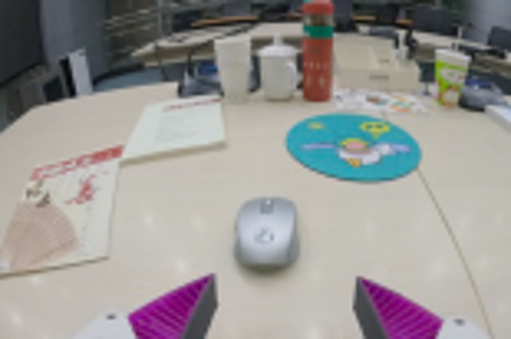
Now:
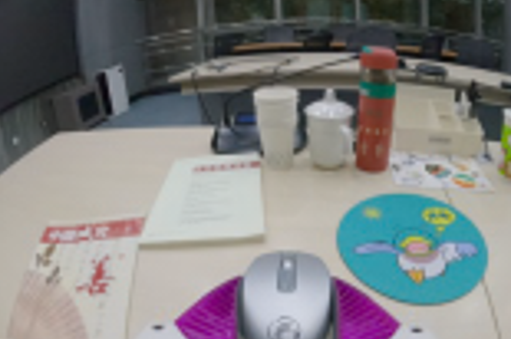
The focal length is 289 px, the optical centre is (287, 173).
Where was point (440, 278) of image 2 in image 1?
[375, 164]
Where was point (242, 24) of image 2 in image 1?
[200, 1]
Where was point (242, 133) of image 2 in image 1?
[204, 80]
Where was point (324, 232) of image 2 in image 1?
[275, 139]
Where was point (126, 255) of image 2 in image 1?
[110, 171]
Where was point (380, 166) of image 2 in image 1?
[324, 96]
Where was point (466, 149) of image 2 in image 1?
[405, 85]
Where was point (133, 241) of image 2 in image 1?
[115, 161]
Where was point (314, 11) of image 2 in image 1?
out of view
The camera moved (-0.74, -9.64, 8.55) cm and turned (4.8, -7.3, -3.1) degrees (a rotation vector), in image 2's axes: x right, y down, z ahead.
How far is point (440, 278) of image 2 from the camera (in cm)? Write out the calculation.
Match in image 1: (375, 164)
Lens distortion: too large to triangulate
Depth ≈ 29.2 cm
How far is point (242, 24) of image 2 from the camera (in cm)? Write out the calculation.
Match in image 1: (200, 1)
Lens distortion: too large to triangulate
Depth ≈ 465.3 cm
